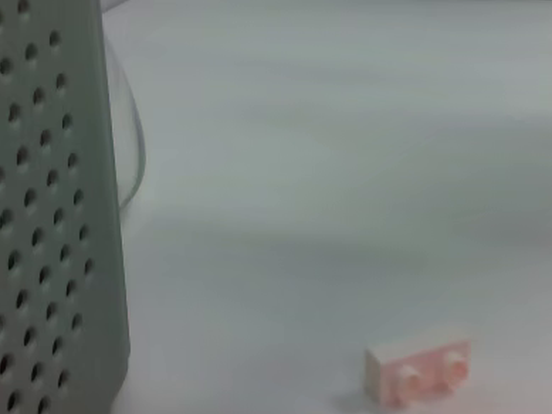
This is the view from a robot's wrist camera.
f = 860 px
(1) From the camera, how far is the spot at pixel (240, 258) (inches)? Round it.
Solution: 13
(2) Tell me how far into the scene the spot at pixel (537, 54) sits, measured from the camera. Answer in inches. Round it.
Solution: 21
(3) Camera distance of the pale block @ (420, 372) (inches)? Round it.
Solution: 10
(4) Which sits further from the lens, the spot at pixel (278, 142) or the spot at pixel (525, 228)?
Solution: spot at pixel (278, 142)
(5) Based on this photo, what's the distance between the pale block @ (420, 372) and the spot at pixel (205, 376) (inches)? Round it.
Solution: 3
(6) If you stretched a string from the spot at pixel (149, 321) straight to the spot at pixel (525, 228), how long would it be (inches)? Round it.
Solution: 6
